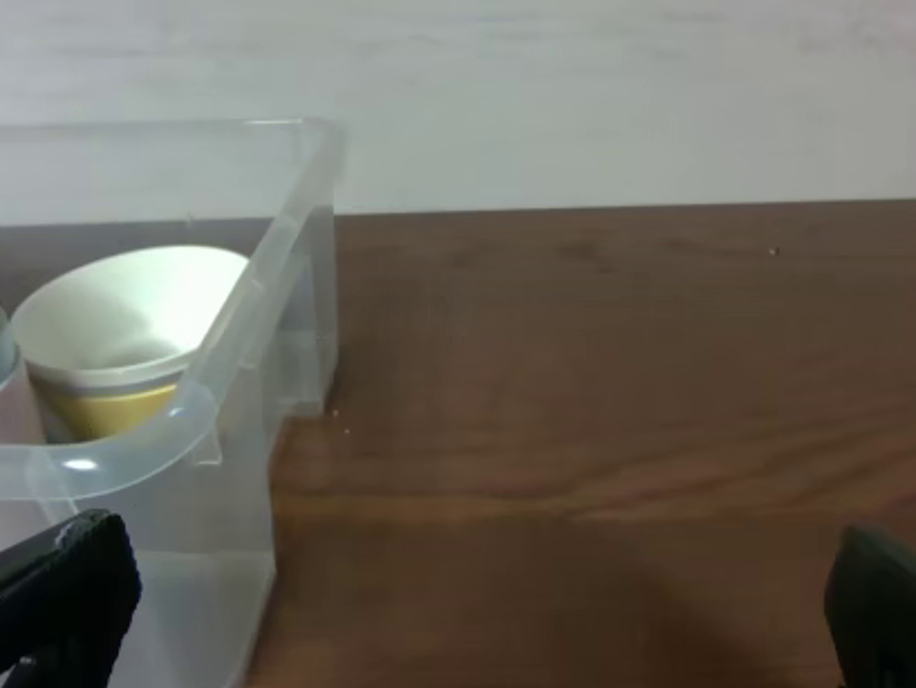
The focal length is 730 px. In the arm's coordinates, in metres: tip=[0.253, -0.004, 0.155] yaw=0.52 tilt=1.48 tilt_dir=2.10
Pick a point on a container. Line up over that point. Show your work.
Container: pixel (245, 341)
Where the gripper would land: below the image
Offset right in the image ~ -0.069 m
Offset up in the image ~ 0.115 m
Image right, in the arm's axes = (cos(yaw), sin(yaw)) = (cos(0.52), sin(0.52)) = (0.868, 0.497)
Image up, in the arm's axes = (-sin(yaw), cos(yaw)) = (-0.497, 0.868)
Move = offset right * image right + offset up * image up = -0.069 * (0.868, 0.497) + 0.115 * (-0.497, 0.868) = (-0.117, 0.066) m
Goal = tip + move = (0.253, -0.004) + (-0.117, 0.066) = (0.136, 0.062) m
Length of the move = sqrt((-0.117)**2 + 0.066**2) = 0.134 m
Lined up already (within 0.02 m)? 0.134 >= 0.02, so no
